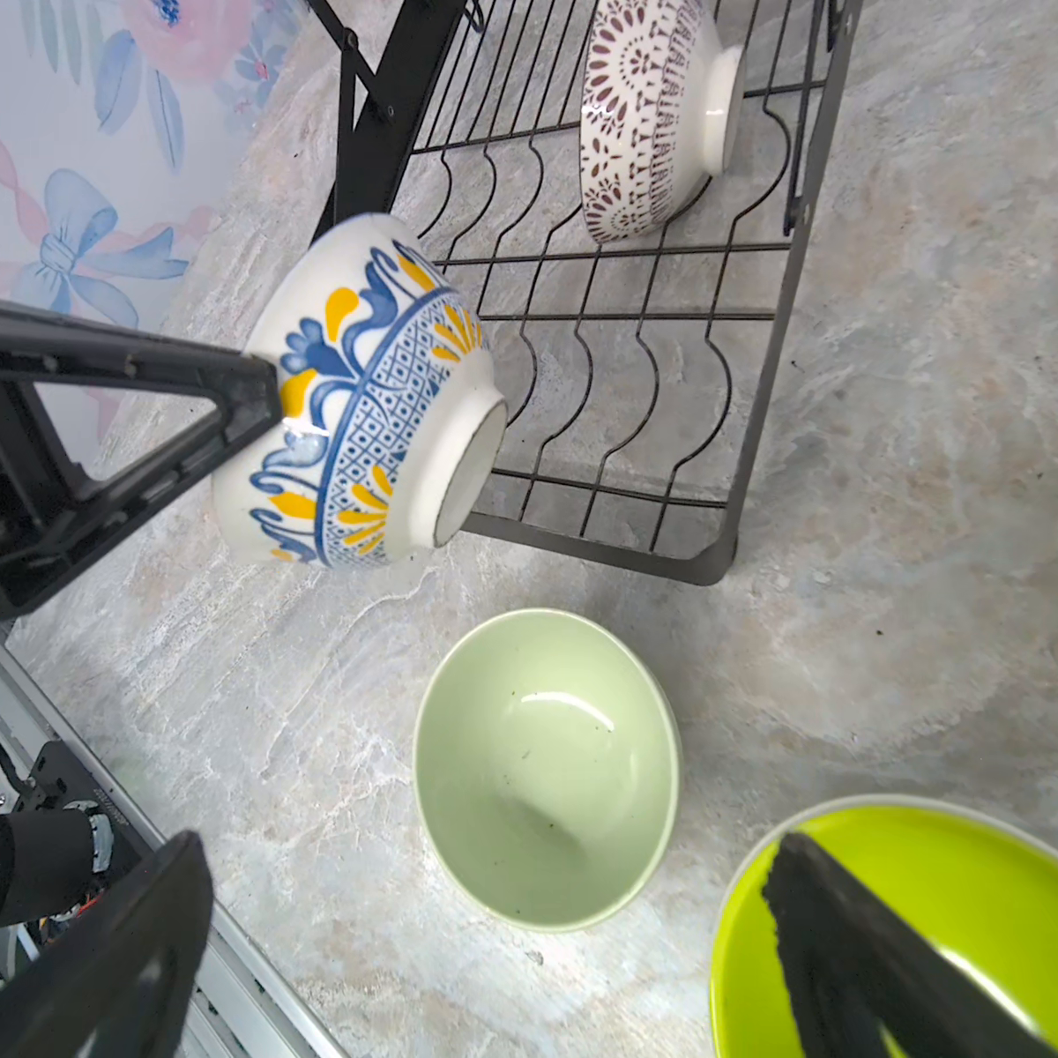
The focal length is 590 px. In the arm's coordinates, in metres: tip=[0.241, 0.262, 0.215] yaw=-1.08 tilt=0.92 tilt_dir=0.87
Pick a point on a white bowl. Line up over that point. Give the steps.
White bowl: at (659, 85)
Where the gripper would land: (701, 808)
Gap right in the picture ≈ 0.031 m (measured parallel to the ground, though from here the point appears left of the landing spot)
Gap up in the picture ≈ 0.285 m
Picture right, in the arm's axes = (cos(yaw), sin(yaw)) = (cos(-1.08), sin(-1.08)) = (0.471, -0.882)
Picture up, in the arm's axes = (-sin(yaw), cos(yaw)) = (0.882, 0.471)
Move = gap right × picture right + gap up × picture up = 0.031 × (0.471, -0.882) + 0.285 × (0.882, 0.471) = (0.266, 0.107) m
Target = tip + move = (0.241, 0.262) + (0.266, 0.107) = (0.507, 0.369) m
Length of the move = √(0.266² + 0.107²) = 0.287 m
Lined up already (within 0.02 m)? 0.287 ≥ 0.02, so no
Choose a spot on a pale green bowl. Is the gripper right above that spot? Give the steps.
Pale green bowl: at (547, 740)
Where the gripper would land: (701, 808)
Gap right in the picture ≈ -0.070 m
Gap up in the picture ≈ 0.028 m
Picture right, in the arm's axes = (cos(yaw), sin(yaw)) = (cos(-1.08), sin(-1.08)) = (0.471, -0.882)
Picture up, in the arm's axes = (-sin(yaw), cos(yaw)) = (0.882, 0.471)
Move = gap right × picture right + gap up × picture up = -0.070 × (0.471, -0.882) + 0.028 × (0.882, 0.471) = (-0.008, 0.075) m
Target = tip + move = (0.241, 0.262) + (-0.008, 0.075) = (0.233, 0.337) m
Length of the move = √((-0.008)² + 0.075²) = 0.075 m
Lined up (within 0.02 m)? 0.075 ≥ 0.02, so no
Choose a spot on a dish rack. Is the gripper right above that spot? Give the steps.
Dish rack: at (636, 332)
Where the gripper would land: (701, 808)
Gap right in the picture ≈ -0.006 m
Gap up in the picture ≈ 0.233 m
Picture right, in the arm's axes = (cos(yaw), sin(yaw)) = (cos(-1.08), sin(-1.08)) = (0.471, -0.882)
Picture up, in the arm's axes = (-sin(yaw), cos(yaw)) = (0.882, 0.471)
Move = gap right × picture right + gap up × picture up = -0.006 × (0.471, -0.882) + 0.233 × (0.882, 0.471) = (0.203, 0.115) m
Target = tip + move = (0.241, 0.262) + (0.203, 0.115) = (0.444, 0.377) m
Length of the move = √(0.203² + 0.115²) = 0.233 m
Lined up (within 0.02 m)? 0.233 ≥ 0.02, so no
